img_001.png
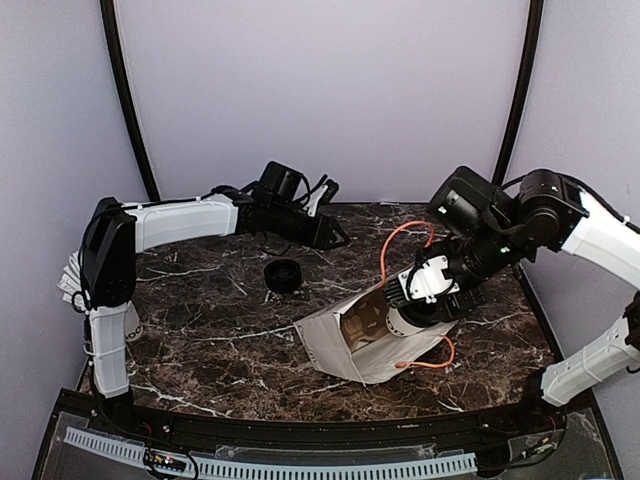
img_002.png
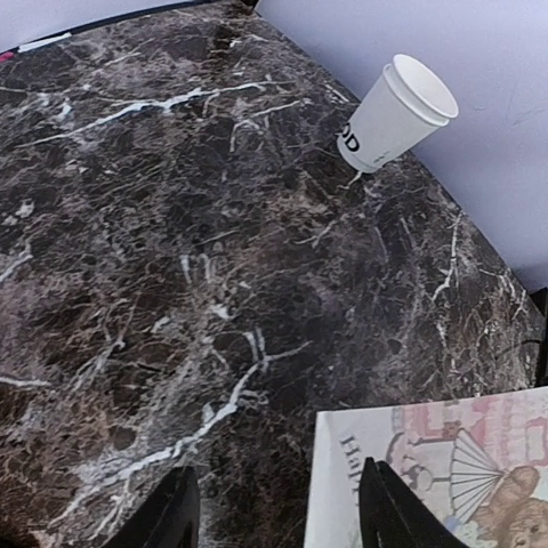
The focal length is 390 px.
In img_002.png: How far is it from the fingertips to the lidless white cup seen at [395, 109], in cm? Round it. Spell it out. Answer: Thirty-six centimetres
